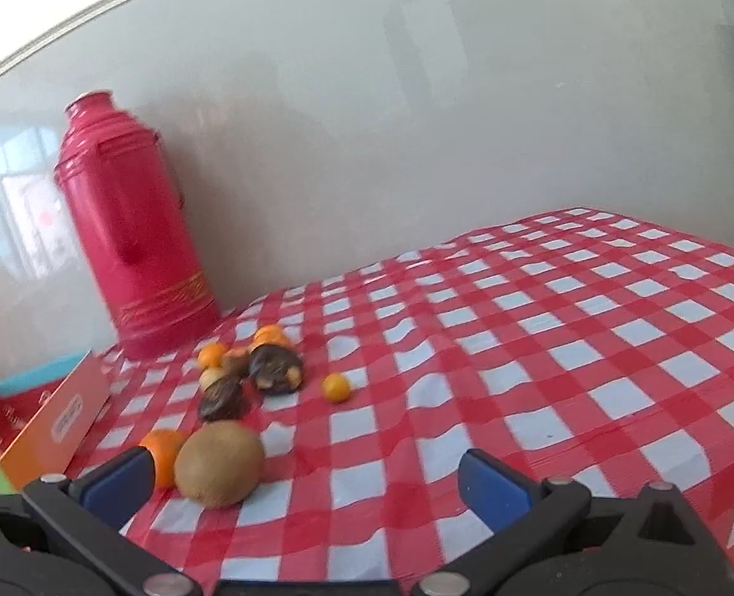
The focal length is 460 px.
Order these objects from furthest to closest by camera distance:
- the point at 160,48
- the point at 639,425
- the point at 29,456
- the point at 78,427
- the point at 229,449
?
1. the point at 160,48
2. the point at 78,427
3. the point at 29,456
4. the point at 229,449
5. the point at 639,425

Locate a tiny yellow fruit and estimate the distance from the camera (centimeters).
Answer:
[337,386], 32.2 centimeters

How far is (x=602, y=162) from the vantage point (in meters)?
0.683

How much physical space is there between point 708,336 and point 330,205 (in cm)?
52.0

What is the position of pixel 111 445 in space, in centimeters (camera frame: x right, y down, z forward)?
(-21.8, 12.5, 34.5)

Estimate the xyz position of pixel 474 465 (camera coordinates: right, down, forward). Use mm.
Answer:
(30, 45, 120)

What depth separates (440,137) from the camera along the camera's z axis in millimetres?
654

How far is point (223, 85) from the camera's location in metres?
0.603

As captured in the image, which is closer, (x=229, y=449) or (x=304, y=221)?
(x=229, y=449)

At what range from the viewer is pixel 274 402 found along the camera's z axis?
0.350 metres

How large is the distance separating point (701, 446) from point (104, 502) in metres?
0.244

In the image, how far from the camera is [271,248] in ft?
2.199

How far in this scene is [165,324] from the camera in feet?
1.751

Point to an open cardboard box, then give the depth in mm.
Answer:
[65,417], 346 mm

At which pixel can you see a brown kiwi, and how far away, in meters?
[219, 465], 0.232 meters

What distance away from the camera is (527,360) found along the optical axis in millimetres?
309

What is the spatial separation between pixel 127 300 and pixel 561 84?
2.316 ft

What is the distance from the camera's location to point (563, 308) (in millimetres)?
370

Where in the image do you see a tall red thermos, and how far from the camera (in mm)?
[133,228], 499 mm

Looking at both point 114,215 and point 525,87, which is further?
point 525,87

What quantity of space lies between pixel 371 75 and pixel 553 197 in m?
0.331
